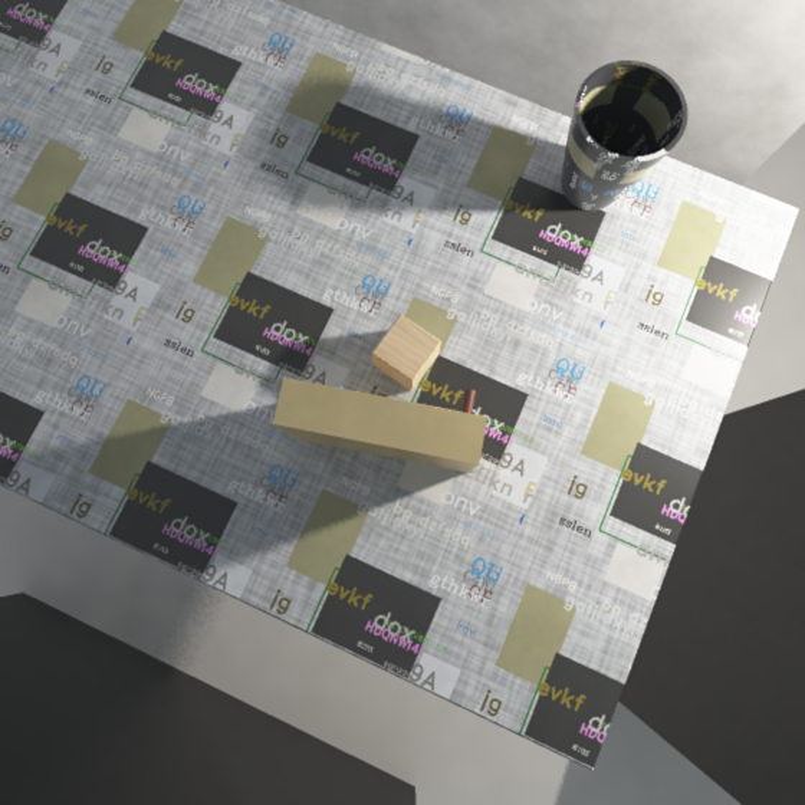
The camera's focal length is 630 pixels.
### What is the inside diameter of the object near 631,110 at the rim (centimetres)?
8

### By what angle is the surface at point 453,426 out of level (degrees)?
0

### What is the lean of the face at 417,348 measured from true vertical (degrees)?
90

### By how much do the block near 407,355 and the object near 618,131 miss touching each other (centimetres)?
18

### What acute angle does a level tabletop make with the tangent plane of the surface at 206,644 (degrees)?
0

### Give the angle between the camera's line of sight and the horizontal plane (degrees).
80

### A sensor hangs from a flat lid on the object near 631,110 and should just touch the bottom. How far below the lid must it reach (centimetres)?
10

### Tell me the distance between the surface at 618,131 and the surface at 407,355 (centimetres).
28

